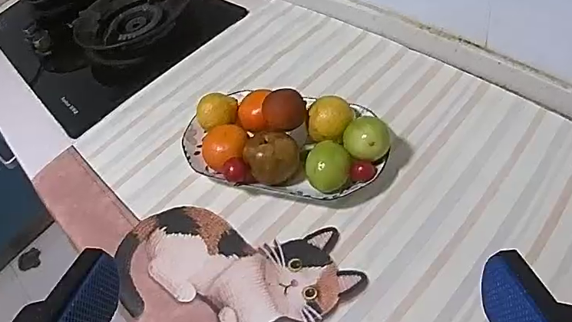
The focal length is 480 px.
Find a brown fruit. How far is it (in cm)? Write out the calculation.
Position in the image: (273, 156)
Edge pixels: (260, 133), (285, 181)
Size in the image = √((285 - 260)² + (181 - 133)²) = 54 px
True size ≈ 6.5 cm
Distance from the camera = focal length · true size / size in the image = 480 · 6.5 / 54 = 57.8 cm
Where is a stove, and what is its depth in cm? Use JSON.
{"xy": [77, 87], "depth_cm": 81.3}
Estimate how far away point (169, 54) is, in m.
0.833
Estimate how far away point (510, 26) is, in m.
0.595
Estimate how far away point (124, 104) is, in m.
0.758
